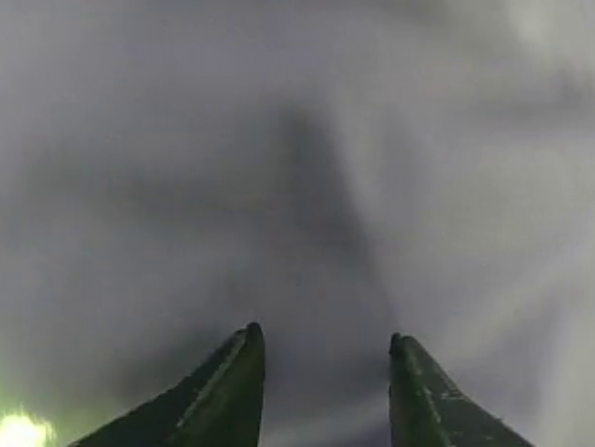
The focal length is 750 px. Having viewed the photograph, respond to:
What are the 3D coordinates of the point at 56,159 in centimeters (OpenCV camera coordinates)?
(-4.3, -1.1, 13.8)

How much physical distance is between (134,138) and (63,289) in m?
0.03

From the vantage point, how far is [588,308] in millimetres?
183

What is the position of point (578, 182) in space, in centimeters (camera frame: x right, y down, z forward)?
(6.6, -1.0, 17.2)

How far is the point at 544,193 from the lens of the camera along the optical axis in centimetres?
17.1

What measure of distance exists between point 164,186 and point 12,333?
0.04m

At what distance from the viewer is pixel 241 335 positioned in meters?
0.14

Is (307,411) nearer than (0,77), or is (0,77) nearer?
(0,77)

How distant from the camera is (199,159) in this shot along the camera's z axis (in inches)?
5.75

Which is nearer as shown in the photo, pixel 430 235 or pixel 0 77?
pixel 0 77

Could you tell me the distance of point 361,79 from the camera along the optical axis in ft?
0.50

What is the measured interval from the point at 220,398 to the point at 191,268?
0.162 feet

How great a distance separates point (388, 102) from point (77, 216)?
2.58 inches

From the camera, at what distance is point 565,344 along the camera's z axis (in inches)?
7.22

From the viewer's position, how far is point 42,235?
0.14m

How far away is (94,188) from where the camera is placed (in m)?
0.14

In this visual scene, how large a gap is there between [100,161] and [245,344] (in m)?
0.04

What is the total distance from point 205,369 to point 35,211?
0.152 feet

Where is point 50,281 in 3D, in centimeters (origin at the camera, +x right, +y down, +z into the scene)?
(-4.6, 1.1, 14.4)

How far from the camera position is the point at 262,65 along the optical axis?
0.475ft

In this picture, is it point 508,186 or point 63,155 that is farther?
point 508,186
